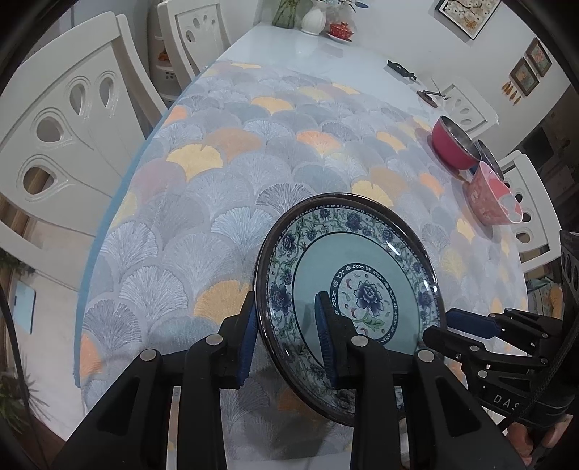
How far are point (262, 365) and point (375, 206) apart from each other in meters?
0.147

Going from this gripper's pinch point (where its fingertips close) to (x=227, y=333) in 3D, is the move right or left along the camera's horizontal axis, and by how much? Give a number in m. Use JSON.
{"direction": "left", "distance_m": 0.024}

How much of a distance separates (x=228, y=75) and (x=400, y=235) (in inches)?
13.36

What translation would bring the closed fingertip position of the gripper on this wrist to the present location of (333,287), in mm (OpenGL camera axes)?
(30, 5, -9)

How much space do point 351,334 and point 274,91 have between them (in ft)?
1.093

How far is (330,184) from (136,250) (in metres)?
0.191

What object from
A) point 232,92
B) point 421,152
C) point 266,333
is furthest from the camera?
point 421,152

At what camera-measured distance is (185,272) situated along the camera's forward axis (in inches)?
6.00

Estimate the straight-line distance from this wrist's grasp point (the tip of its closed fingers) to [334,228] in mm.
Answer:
57

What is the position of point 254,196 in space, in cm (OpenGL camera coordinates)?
(-2.9, 4.0, -19.3)

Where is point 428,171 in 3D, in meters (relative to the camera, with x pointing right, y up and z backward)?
(0.230, 0.114, -0.297)

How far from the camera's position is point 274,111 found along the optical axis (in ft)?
0.836

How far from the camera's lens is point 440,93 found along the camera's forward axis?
0.512m

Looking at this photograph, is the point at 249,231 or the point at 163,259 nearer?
the point at 163,259

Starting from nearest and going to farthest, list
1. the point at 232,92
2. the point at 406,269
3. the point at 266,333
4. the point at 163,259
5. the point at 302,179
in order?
the point at 266,333, the point at 163,259, the point at 406,269, the point at 302,179, the point at 232,92

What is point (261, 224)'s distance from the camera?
18.4 centimetres

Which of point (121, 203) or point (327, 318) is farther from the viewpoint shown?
point (121, 203)

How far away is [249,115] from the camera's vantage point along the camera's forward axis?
0.240 metres

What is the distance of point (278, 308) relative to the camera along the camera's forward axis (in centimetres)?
11.4

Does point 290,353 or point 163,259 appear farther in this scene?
point 163,259

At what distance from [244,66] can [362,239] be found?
36.8 cm

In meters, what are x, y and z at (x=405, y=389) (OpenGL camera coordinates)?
(0.044, -0.055, -0.060)

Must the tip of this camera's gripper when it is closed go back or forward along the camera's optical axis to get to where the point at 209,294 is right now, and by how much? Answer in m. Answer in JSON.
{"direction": "forward", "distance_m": 0.021}

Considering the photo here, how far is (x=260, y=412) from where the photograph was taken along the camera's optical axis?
123mm

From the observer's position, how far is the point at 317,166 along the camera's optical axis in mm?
228

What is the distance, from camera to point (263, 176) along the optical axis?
0.673ft

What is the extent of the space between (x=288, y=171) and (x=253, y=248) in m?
0.090
